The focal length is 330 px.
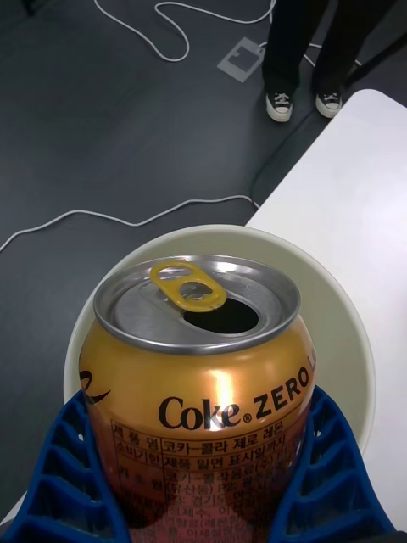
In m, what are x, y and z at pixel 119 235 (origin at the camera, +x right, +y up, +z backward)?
(-0.330, 0.150, -1.323)

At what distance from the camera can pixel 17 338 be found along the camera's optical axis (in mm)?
1188

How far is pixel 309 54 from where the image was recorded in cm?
165.5

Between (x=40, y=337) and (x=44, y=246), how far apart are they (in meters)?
0.351

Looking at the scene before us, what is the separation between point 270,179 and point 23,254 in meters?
1.052

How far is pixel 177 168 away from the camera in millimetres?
1424

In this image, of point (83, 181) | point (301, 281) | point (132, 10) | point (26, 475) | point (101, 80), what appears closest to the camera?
point (301, 281)

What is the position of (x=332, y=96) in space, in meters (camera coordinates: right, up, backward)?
(0.592, 0.801, -1.496)

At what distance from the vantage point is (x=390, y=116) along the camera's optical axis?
1.933 ft

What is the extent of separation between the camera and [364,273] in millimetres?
503

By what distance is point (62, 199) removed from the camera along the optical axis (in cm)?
135.4

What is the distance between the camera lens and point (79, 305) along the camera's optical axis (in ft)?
4.048

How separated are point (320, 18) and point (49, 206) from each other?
126.6 cm

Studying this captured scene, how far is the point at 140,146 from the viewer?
1446 millimetres

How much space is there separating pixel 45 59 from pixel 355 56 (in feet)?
4.544

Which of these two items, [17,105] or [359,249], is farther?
[17,105]

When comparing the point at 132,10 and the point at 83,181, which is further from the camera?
the point at 132,10
